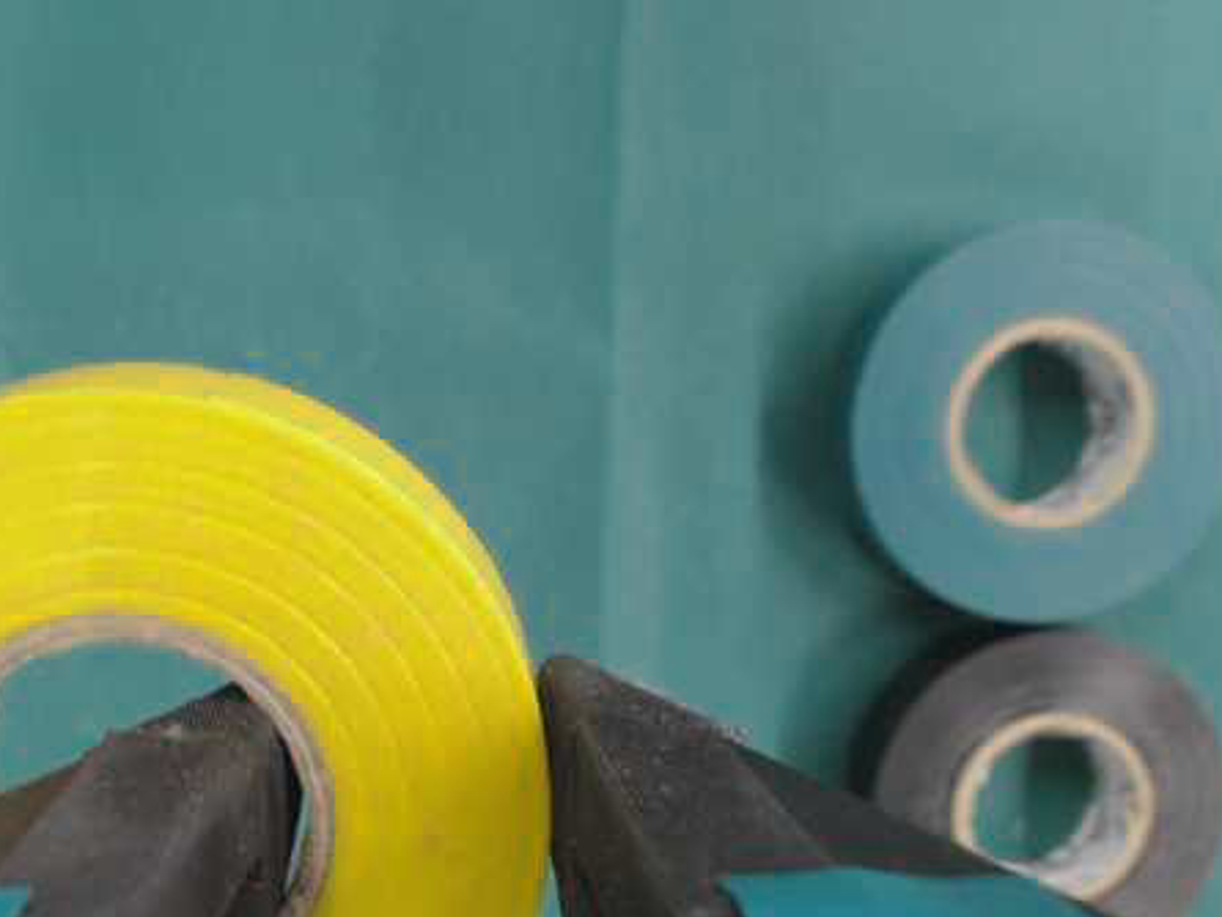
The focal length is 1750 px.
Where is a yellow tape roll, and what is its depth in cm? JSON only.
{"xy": [193, 509], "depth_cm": 11.7}
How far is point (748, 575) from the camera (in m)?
0.335
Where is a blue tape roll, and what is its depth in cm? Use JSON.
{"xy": [1077, 289], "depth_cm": 31.0}
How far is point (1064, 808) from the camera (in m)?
0.116
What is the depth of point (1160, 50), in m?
0.322
